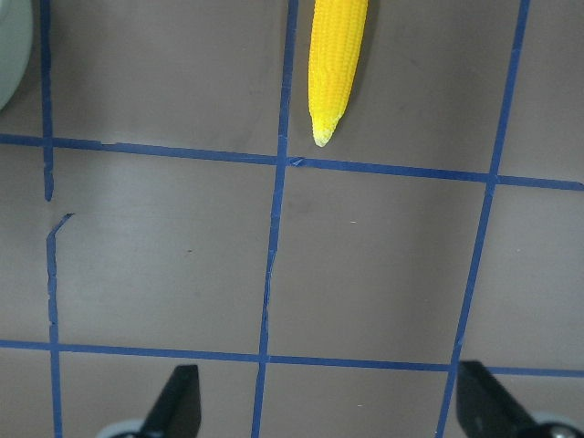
Tell me which of point (510, 389) and point (59, 31) sits nearer to the lens. Answer: Point (59, 31)
Range to point (536, 329) in centimeters? No need to be exact. Write numbers in words. Answer: Fifty-two centimetres
How far is point (536, 329) located from point (59, 31) in centimeters? No need to be exact. Write numbers in words. Answer: Sixty-two centimetres
